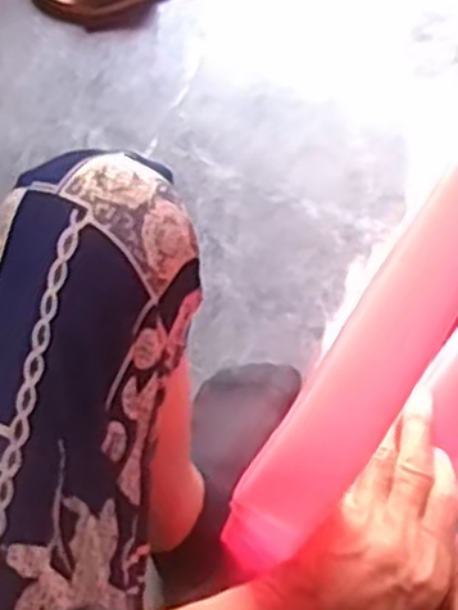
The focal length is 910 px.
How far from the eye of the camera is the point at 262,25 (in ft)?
3.039

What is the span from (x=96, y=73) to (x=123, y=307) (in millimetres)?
518

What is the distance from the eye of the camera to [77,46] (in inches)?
35.45

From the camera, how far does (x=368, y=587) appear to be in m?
0.424

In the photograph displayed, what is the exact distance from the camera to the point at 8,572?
0.418 m

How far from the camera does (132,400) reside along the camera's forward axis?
44.5 centimetres

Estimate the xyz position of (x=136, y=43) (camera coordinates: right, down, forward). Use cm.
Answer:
(-9.1, -25.8, 89.8)

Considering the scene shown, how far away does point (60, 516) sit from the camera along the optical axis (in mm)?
431

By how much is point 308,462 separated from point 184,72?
64.7 cm

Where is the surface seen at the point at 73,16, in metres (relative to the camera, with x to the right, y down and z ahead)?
(-0.153, -0.286, 0.903)

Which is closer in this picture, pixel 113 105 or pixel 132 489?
pixel 132 489

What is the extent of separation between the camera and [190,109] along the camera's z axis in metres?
0.887

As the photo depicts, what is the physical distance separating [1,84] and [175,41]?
0.175 m

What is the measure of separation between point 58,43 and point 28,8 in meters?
0.048

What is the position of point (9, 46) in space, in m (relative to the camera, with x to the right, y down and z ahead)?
(-0.217, -0.256, 0.907)

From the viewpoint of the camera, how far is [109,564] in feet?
1.459

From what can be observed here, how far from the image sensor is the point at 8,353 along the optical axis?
42.3 centimetres

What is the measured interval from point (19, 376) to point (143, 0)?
57.5 centimetres

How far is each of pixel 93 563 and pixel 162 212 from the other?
17.1 cm
